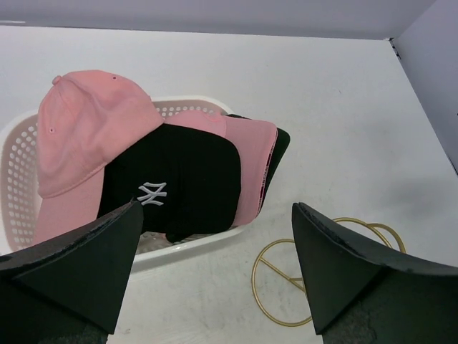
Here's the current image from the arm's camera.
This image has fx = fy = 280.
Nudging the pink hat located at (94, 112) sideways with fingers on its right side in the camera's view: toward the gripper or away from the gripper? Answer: away from the gripper
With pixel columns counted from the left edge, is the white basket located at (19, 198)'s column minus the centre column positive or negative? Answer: negative
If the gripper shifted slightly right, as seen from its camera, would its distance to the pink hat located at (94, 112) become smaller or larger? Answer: larger
